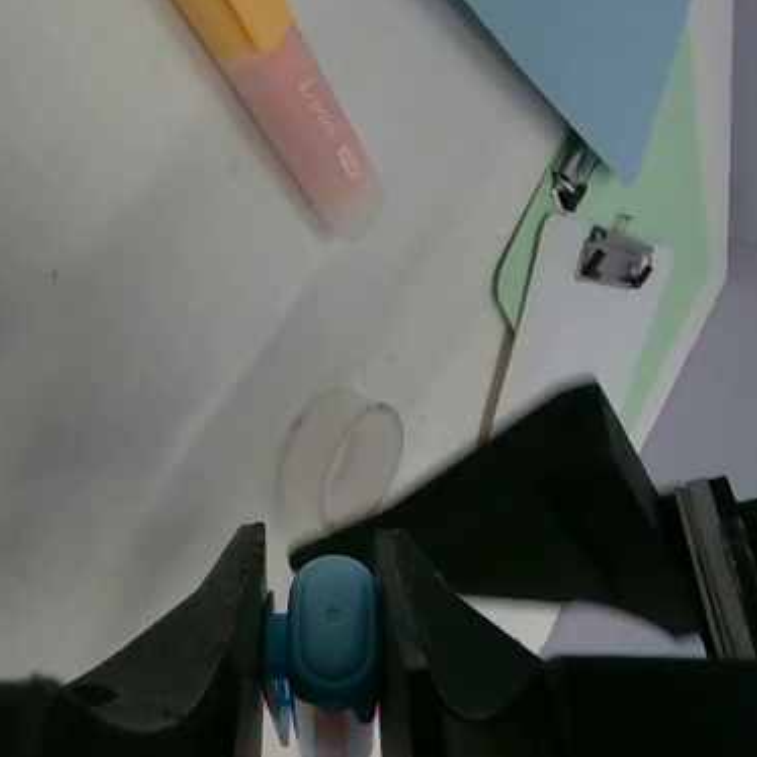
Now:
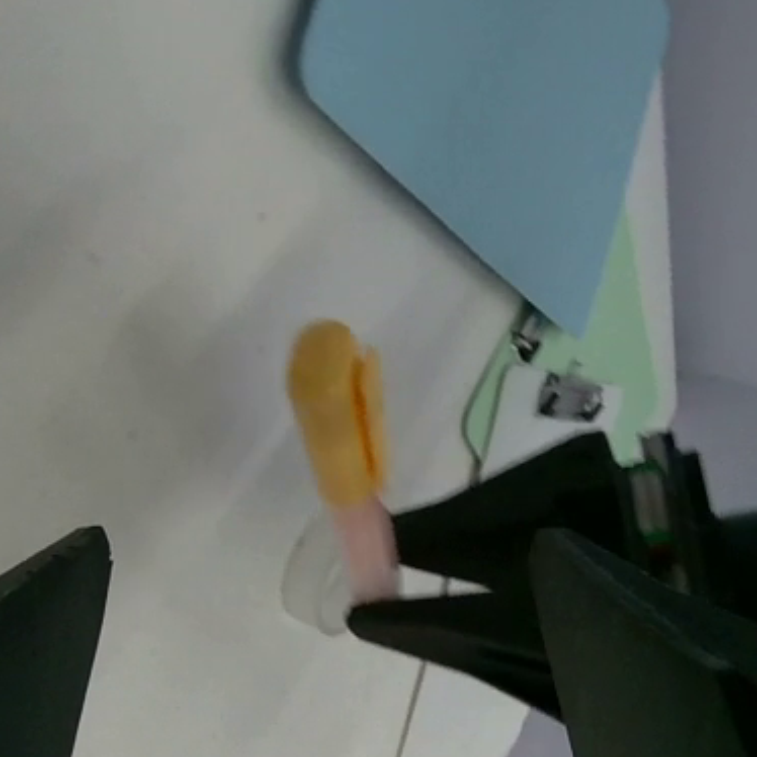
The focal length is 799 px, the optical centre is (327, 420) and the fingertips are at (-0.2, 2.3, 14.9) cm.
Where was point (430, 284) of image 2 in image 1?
[454, 99]
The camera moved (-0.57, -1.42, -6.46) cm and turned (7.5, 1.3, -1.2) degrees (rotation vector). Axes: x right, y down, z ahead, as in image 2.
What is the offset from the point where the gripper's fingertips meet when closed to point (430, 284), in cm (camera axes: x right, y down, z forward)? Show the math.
Match in image 1: (454, 99)
Lens distortion: small
With the camera's turn undone = (454, 99) rotated by (-7.5, -1.3, 1.2) degrees = (436, 218)
Shift in y = 218 - 284 = -66 px
Pixels from centre = 218 - 420 = -202 px
Depth = (focal length * move down - pixels from centre * move ahead) / shift = (799 * (-1.42) - (-202) * (-6.46)) / (-66) = (-1134.58 - 1304.92) / (-66) = -2439.5 / (-66) = 37.0 cm
Right of the camera = (x - centre x) * depth / focal length = (430 - 327) * 37.0 / 799 = 4.8 cm
Down from the camera = (y - centre y) * depth / focal length = (284 - 420) * 37.0 / 799 = -6.3 cm
Offset = (right, down, depth) - fingertips = (4.8, -6.3, 37.0) - (-0.2, 2.3, 14.9) = (5.0, -8.6, 22.1) cm
Would the fingertips close on that exact spot? no
